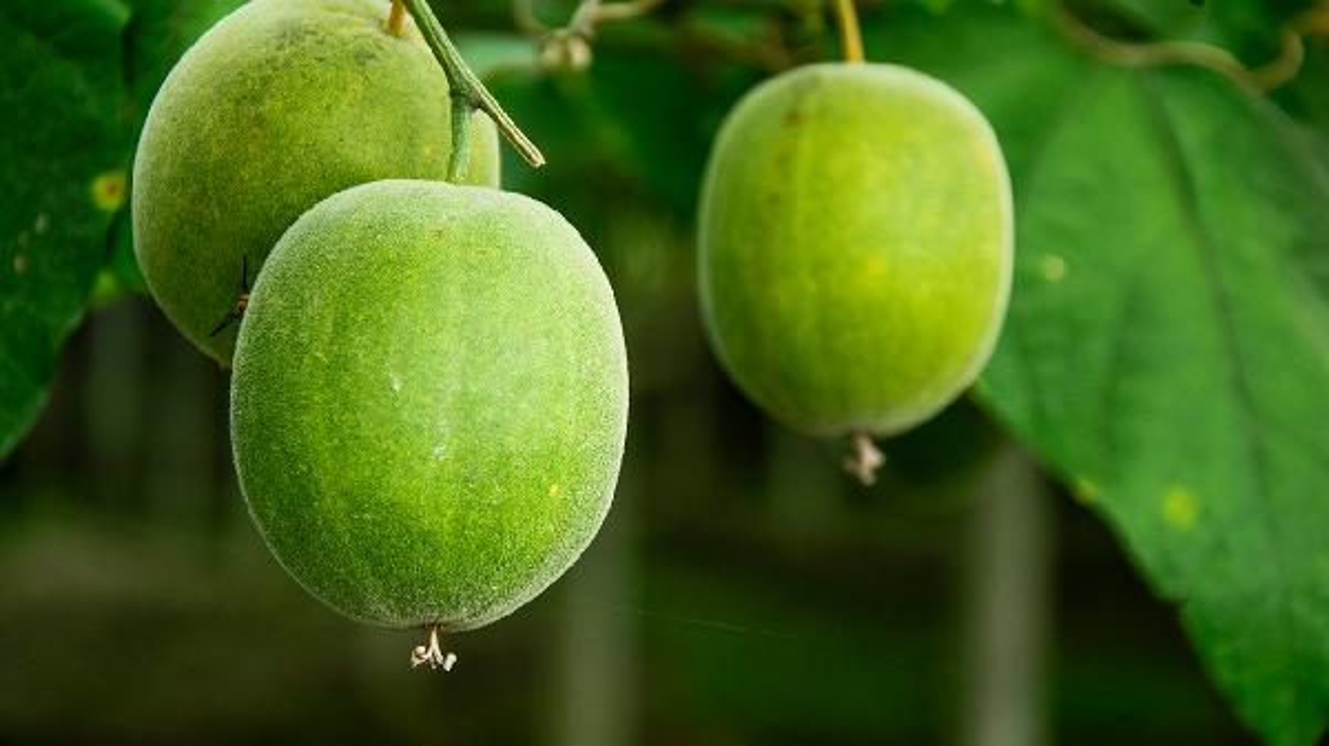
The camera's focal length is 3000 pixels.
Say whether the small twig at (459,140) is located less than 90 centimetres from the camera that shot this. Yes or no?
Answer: Yes.
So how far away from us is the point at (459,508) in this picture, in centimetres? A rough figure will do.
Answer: 43 centimetres.
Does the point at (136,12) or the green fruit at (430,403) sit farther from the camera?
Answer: The point at (136,12).
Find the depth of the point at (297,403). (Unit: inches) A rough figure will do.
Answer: 17 inches.
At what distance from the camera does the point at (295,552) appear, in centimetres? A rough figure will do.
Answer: 44 centimetres.
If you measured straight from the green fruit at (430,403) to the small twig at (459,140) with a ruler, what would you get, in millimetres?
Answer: 47 millimetres.
